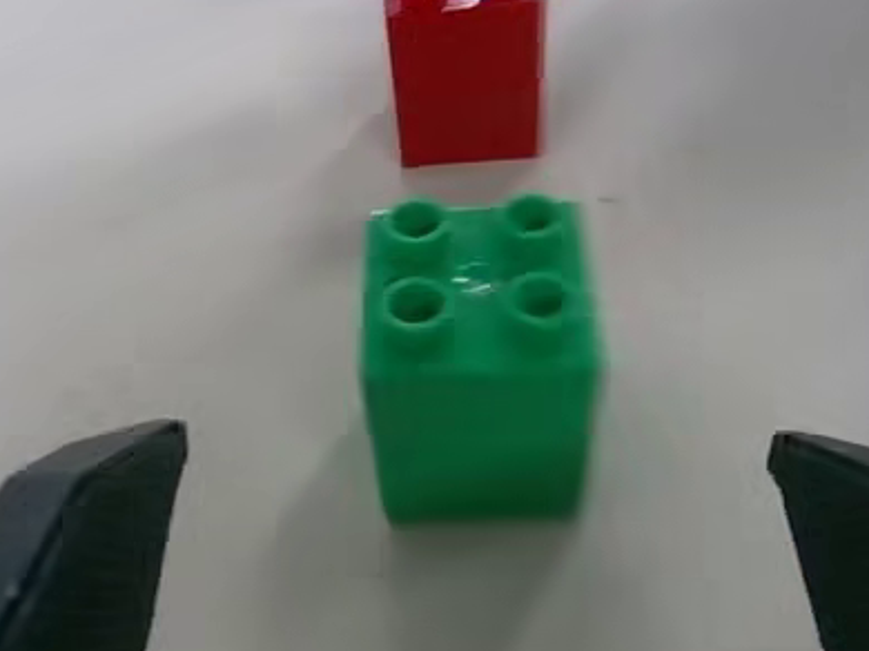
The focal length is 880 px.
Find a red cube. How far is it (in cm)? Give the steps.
Pixel: (464, 45)
Edge pixels: (388, 42), (544, 31)
Span in pixels = sqrt((544 - 388)**2 + (42 - 31)**2) = 156 px
Actual span ~ 3.3 cm
Depth = focal length * actual span / span in pixels = 880 * 3.3 / 156 = 18.6 cm
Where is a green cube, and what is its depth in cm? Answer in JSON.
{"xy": [480, 366], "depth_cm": 11.9}
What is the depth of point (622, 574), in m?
0.130
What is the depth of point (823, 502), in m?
0.091
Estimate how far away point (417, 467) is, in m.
0.131
